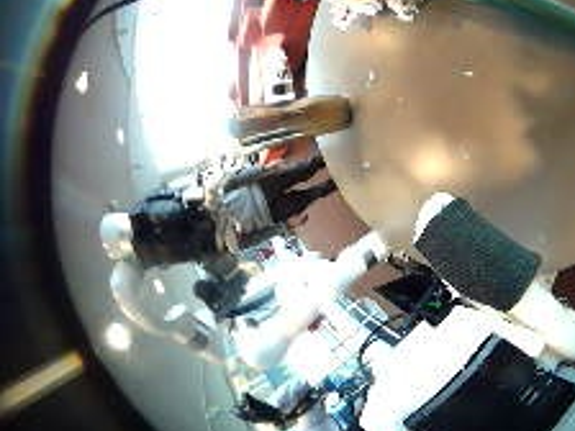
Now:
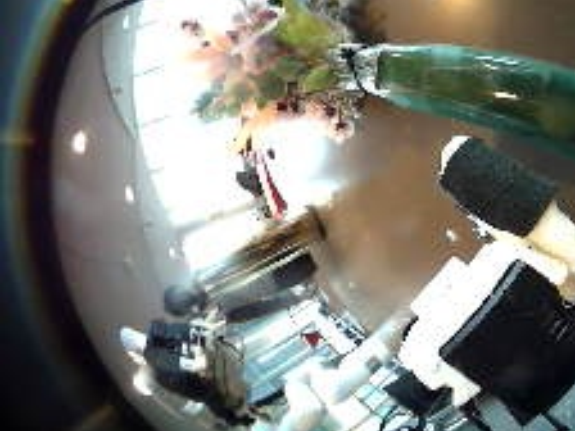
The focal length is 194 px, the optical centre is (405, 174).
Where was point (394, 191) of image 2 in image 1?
[434, 54]
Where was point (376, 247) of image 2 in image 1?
[407, 107]
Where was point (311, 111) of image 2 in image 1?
[393, 0]
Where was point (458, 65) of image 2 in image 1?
out of view
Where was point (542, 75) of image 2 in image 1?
out of view
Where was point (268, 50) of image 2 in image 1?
out of view
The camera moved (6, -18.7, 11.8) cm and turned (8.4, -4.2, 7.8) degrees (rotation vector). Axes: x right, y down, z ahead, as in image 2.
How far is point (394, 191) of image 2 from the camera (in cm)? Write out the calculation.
Same point in image 1: (434, 54)
Lens distortion: too large to triangulate
Depth by eye ≈ 20.9 cm
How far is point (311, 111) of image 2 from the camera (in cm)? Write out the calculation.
Same point in image 1: (393, 0)
Lens distortion: too large to triangulate
Depth by eye ≈ 18.5 cm
